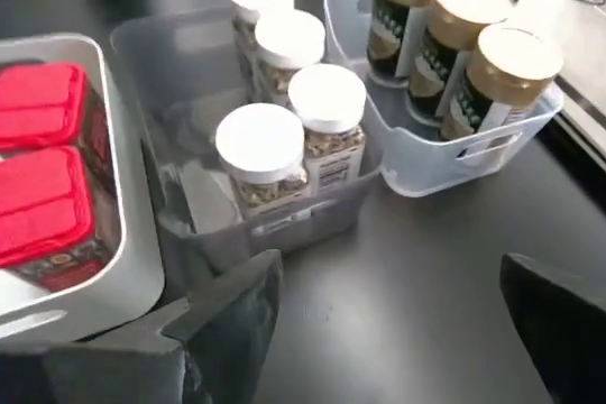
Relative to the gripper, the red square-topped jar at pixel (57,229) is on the left.
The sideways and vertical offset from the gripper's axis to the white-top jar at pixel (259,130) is 2.5 inches left and 0.9 inches up.
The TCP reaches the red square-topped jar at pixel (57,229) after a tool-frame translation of 6.4 inches left, 0.8 inches down and 2.9 inches forward.
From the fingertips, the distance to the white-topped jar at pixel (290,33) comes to 7.8 inches.
